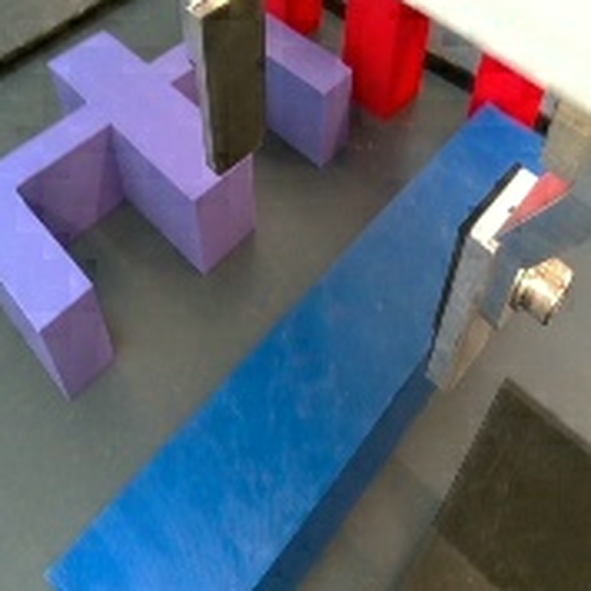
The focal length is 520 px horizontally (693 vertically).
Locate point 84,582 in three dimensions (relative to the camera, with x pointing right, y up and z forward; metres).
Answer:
(-0.048, -0.049, 0.116)

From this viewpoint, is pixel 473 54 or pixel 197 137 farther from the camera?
pixel 473 54

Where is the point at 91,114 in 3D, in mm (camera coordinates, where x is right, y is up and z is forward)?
(-84, 56, 217)

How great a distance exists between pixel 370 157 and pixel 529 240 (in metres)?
0.157

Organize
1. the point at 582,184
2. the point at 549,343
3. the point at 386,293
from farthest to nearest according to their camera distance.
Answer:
the point at 549,343 > the point at 386,293 > the point at 582,184

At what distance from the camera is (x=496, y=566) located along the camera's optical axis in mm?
146

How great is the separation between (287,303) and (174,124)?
0.071 metres

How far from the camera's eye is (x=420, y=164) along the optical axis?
0.833 feet

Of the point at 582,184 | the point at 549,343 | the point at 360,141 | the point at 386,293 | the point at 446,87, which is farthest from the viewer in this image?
the point at 446,87

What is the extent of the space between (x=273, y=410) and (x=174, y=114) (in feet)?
0.392

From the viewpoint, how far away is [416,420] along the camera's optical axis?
7.17 inches

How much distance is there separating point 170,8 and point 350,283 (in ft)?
0.733

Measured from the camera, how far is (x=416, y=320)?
157 mm

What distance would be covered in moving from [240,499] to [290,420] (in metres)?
0.021

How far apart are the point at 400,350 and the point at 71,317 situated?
105 millimetres

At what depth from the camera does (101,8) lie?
0.320 m

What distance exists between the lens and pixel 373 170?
0.823 ft

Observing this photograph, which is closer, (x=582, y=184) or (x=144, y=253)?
(x=582, y=184)

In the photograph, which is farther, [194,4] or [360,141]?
[360,141]

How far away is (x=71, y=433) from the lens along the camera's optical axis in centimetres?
17.7

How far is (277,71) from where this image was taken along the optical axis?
0.243 metres

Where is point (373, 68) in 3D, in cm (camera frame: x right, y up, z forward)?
(3.8, 8.4, 26.1)

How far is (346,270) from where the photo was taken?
0.166m
